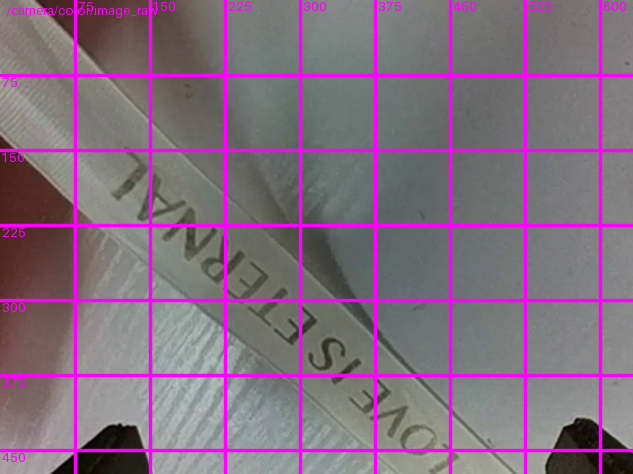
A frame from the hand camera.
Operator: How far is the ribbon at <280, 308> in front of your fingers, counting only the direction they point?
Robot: About 4.4 cm.
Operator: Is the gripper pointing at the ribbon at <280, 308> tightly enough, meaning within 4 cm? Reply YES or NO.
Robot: YES.
